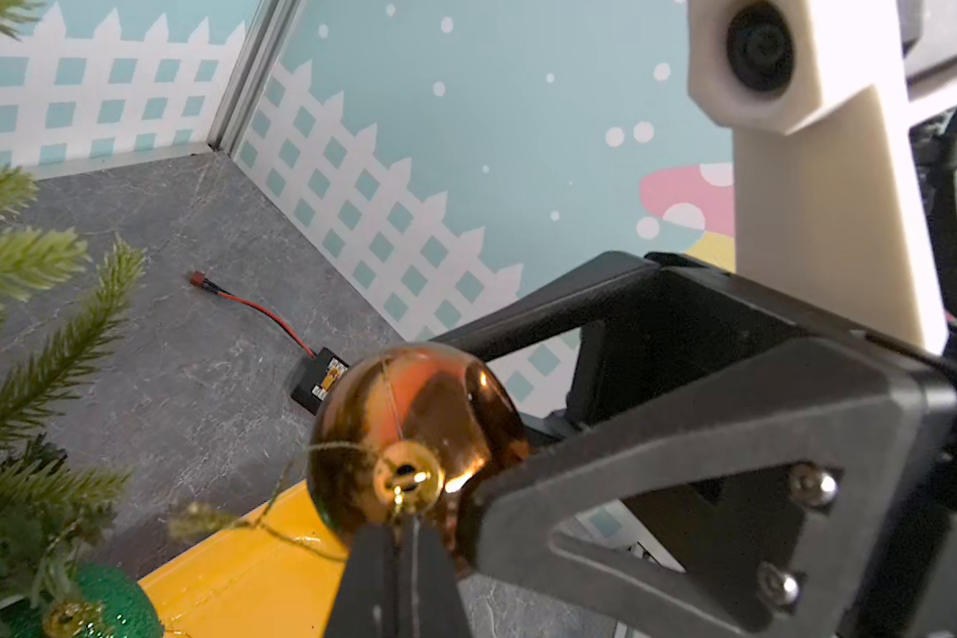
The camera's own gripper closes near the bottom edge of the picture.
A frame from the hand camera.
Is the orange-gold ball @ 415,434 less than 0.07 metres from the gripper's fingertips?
yes
